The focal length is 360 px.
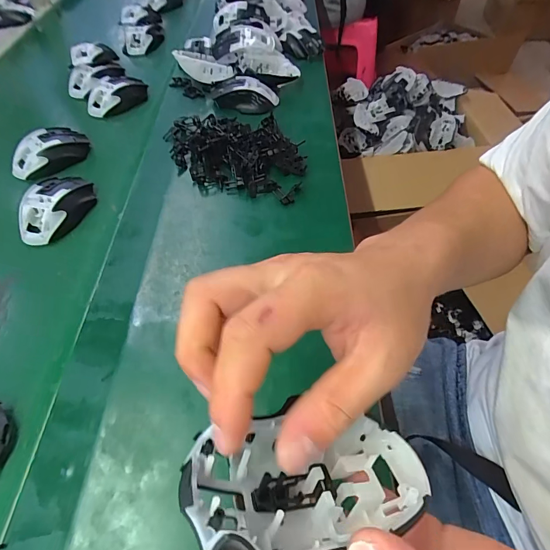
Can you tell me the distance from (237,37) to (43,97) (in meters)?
0.756

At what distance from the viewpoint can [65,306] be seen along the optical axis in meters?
0.398

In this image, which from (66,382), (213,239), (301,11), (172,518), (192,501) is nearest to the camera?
(192,501)

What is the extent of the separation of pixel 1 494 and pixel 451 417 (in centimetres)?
42.0

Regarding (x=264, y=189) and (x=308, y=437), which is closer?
(x=308, y=437)

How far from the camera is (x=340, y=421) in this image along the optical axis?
0.536ft

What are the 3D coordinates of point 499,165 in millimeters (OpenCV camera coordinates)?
(204, -99, 329)

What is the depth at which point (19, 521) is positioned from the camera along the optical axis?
279 mm

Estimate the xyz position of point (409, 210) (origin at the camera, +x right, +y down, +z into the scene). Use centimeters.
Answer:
(34.9, -16.7, 94.4)

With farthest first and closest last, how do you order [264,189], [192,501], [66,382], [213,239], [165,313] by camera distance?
[264,189] → [213,239] → [165,313] → [66,382] → [192,501]

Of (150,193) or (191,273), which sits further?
(150,193)

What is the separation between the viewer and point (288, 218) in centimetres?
47.7

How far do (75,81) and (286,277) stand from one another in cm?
68.8

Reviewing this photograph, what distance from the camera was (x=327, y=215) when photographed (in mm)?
495

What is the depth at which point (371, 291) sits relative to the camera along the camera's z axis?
179 millimetres

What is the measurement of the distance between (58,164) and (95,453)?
41.2 centimetres

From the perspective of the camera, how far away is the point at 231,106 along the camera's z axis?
0.608 metres

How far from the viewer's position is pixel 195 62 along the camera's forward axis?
0.622 metres

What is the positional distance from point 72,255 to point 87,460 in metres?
0.241

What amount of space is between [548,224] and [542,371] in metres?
0.123

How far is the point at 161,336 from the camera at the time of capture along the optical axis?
0.373 meters

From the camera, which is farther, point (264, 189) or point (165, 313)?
point (264, 189)

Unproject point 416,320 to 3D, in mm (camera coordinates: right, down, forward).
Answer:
(76, 24, 195)
